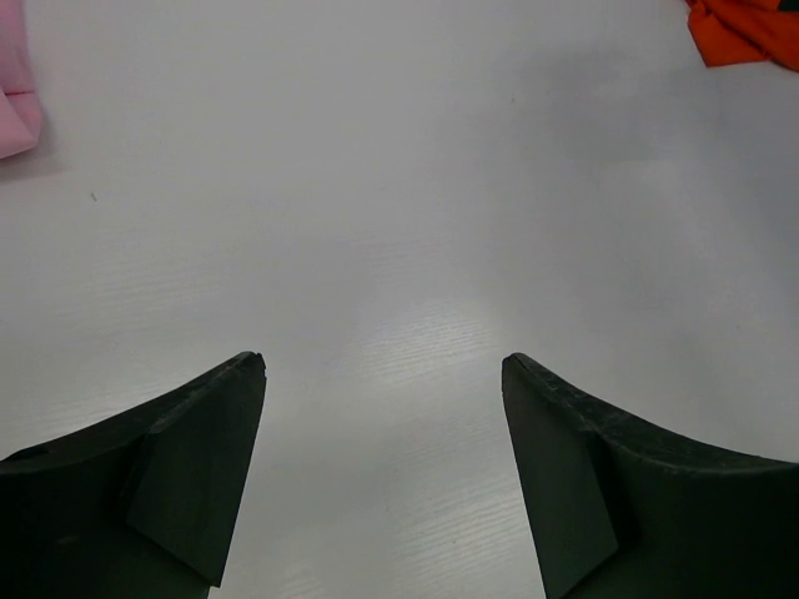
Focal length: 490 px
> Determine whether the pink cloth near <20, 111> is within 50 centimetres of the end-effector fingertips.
Yes
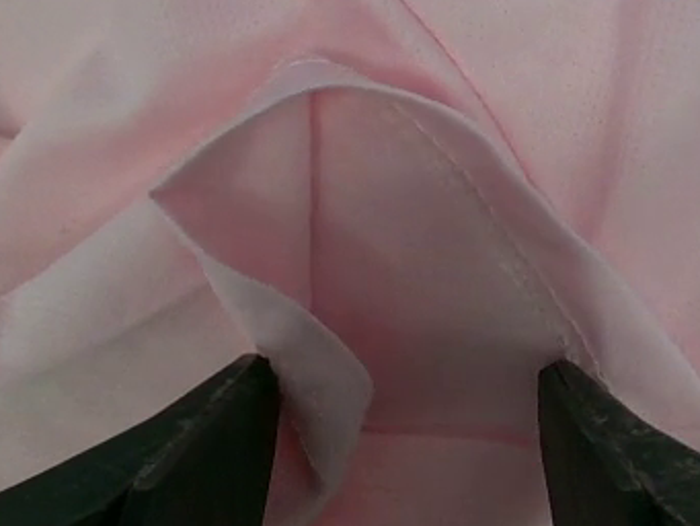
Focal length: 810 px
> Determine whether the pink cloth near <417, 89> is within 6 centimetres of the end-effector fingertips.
Yes
